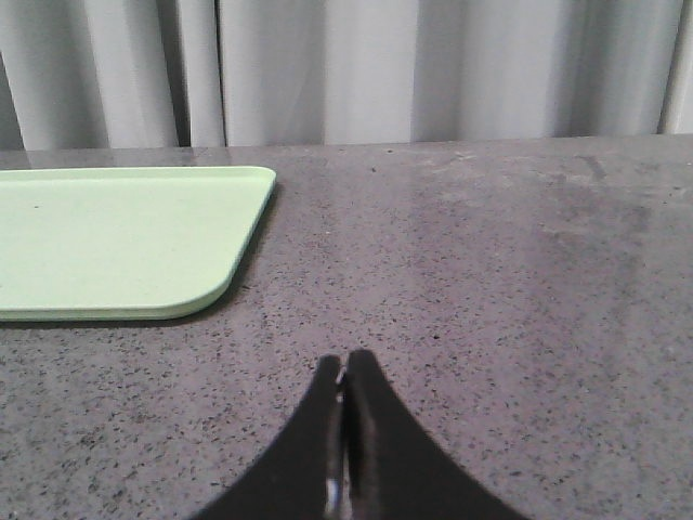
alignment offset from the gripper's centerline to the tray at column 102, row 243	left 18.3 cm, then down 6.5 cm
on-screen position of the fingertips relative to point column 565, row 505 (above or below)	above
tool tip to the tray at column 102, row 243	33.5 cm
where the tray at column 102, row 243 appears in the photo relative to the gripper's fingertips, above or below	above
